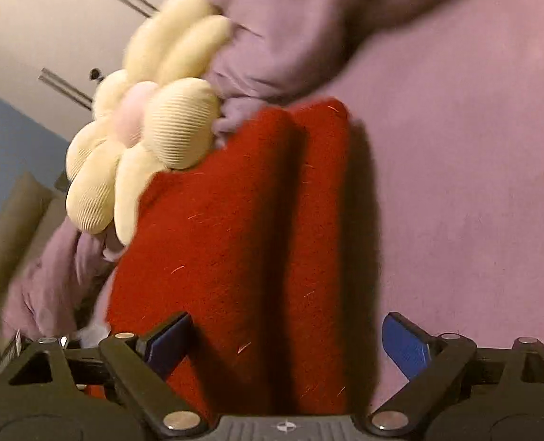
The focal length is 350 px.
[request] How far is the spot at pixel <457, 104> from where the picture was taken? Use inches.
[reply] Around 7.2 in
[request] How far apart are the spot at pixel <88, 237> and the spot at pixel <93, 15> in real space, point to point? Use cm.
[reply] Around 168.7 cm
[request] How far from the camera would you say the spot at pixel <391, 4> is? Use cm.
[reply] Around 26.3 cm
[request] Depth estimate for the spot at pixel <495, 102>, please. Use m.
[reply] Around 0.159 m
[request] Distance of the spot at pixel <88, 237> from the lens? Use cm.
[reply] Around 73.8 cm
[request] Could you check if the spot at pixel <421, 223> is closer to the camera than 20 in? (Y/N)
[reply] Y
